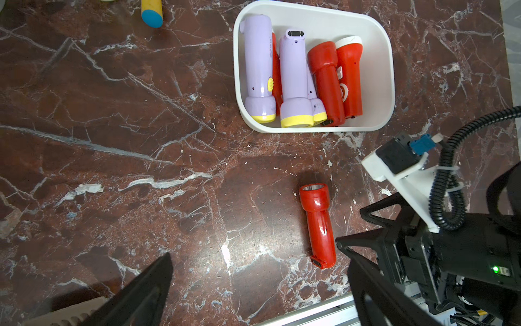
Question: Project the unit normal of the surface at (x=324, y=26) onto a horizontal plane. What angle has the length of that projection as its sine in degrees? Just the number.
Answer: 87

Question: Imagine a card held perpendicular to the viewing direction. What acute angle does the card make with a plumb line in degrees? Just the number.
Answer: 77

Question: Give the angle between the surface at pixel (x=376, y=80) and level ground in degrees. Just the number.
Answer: 83

